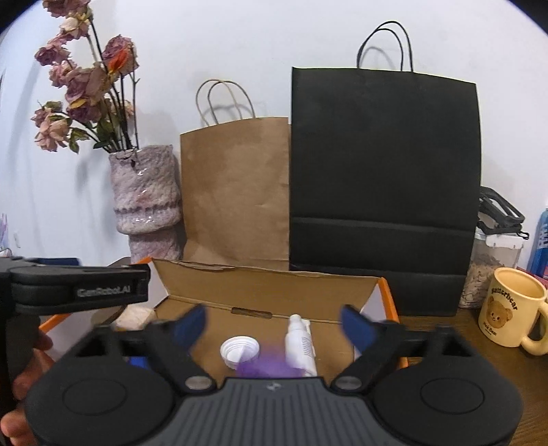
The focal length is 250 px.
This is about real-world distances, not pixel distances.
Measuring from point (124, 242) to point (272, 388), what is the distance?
0.661 meters

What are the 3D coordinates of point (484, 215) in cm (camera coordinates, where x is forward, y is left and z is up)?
(26.0, -28.9, 4.5)

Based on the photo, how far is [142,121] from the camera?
452 millimetres

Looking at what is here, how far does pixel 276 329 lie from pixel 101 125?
42.3 centimetres

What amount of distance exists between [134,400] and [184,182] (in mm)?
436

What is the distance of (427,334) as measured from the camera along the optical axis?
78mm

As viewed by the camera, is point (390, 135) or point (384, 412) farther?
point (390, 135)

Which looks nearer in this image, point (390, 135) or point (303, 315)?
point (390, 135)

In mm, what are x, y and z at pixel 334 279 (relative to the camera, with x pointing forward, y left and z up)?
(293, -70, -38)

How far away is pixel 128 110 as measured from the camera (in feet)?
1.385

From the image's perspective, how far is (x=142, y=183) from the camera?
0.371 metres

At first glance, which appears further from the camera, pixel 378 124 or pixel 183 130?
pixel 183 130

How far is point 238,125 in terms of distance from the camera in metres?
0.356

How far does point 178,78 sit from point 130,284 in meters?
0.456

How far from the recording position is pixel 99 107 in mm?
280

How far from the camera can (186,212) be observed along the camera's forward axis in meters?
0.442

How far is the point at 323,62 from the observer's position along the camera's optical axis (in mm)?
333

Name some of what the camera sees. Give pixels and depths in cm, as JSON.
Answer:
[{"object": "cardboard box", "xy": [267, 291], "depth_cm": 32.3}, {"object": "white bottle", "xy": [302, 343], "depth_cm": 24.3}]
